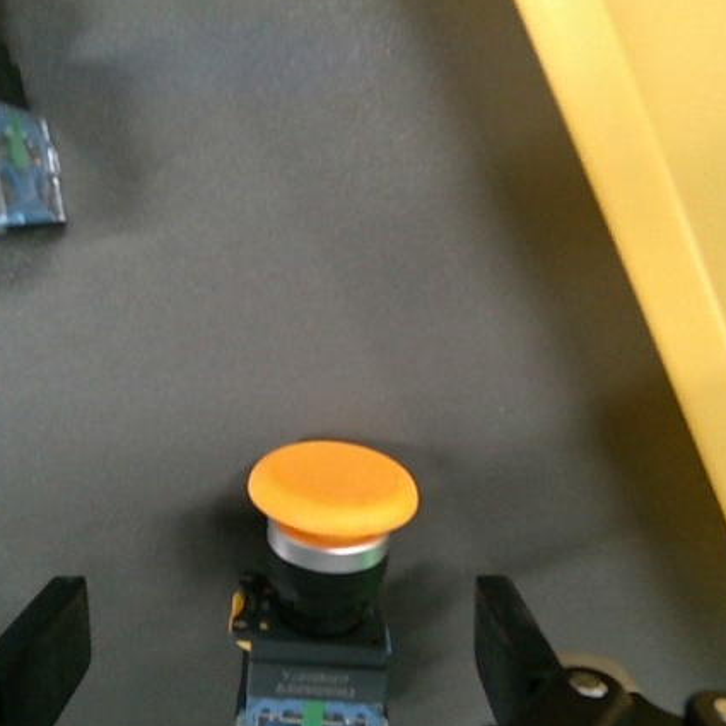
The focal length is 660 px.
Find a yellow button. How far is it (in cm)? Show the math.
Location: (328, 491)
Endpoints: (248, 492), (417, 492)
Span in the image = 417 - 248 = 169 px
True span ~ 4.0 cm
Distance from the camera = focal length * true span / span in the image = 660 * 4.0 / 169 = 15.6 cm
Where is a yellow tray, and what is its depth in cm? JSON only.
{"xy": [701, 69], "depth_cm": 15.0}
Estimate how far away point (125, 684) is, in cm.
18.4
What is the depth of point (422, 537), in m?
0.178
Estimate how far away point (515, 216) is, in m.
0.158
